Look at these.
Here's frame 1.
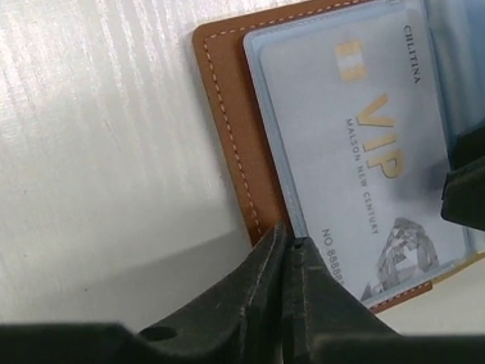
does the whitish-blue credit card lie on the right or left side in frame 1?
right
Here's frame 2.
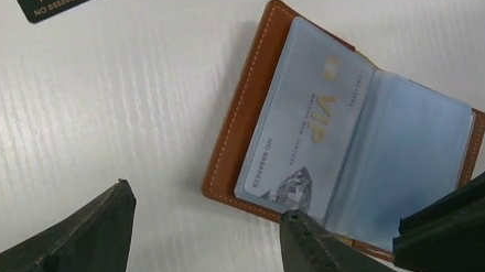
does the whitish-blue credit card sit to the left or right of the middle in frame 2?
right
